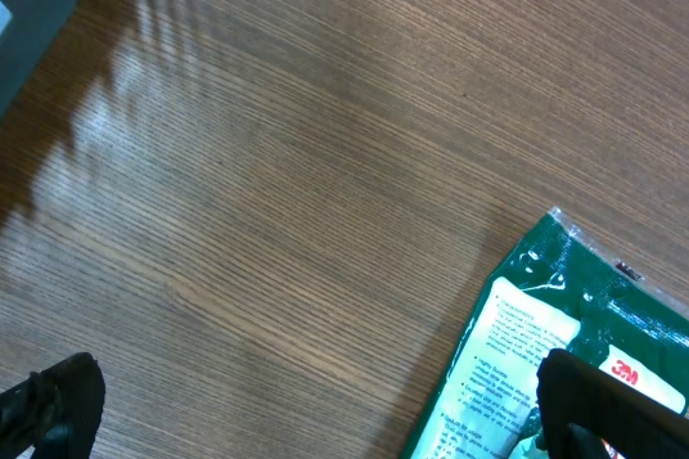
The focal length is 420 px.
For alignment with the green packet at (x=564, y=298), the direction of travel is right.
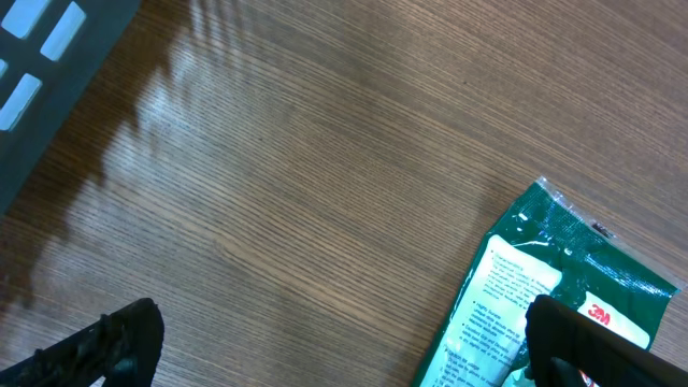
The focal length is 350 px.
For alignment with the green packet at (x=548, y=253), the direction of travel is right.
